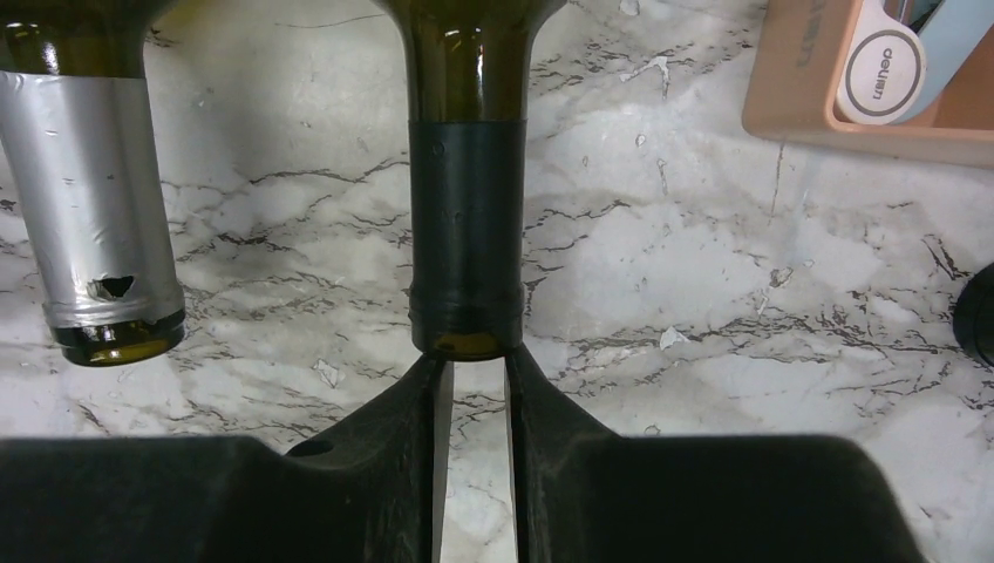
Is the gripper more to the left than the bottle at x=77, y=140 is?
No

